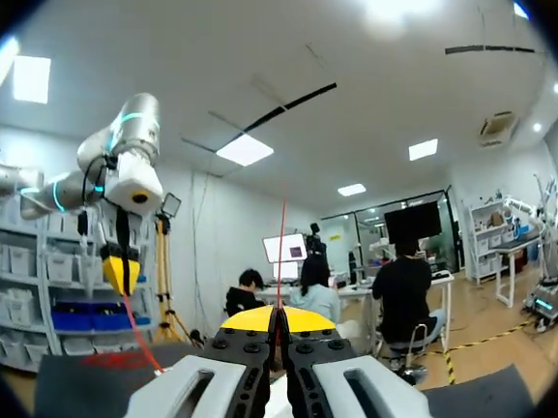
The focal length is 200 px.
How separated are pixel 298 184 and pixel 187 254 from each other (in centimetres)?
258.1

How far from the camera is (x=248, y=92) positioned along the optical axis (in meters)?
1.704

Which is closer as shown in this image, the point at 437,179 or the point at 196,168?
the point at 196,168

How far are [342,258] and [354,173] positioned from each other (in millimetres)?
2802

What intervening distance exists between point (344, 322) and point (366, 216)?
4.689 metres

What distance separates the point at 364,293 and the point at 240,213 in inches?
101.28

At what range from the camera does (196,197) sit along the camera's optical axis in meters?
2.890

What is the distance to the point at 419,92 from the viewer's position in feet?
5.287

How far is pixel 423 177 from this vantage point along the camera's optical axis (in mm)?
4052

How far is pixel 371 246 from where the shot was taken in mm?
2945

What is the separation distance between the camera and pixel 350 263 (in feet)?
15.739

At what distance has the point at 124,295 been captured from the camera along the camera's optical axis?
185 millimetres

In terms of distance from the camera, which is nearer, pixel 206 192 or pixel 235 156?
pixel 235 156

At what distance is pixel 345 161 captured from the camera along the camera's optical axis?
3297 mm

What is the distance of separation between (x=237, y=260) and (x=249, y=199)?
1.220 meters

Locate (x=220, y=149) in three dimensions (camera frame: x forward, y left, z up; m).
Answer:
(2.600, 0.780, 0.808)

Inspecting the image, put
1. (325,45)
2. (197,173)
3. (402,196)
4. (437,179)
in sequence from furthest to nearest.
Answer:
(402,196), (437,179), (197,173), (325,45)

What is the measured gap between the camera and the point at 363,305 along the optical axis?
1.612m

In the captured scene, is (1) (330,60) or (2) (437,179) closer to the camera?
(1) (330,60)

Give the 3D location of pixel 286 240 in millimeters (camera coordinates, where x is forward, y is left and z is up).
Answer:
(2648, -101, -410)

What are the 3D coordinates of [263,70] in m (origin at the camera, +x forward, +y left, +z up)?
(1.459, 0.131, 1.197)

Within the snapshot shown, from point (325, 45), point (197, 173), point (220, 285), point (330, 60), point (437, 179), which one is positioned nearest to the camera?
point (325, 45)

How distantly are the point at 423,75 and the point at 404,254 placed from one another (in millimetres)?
1804
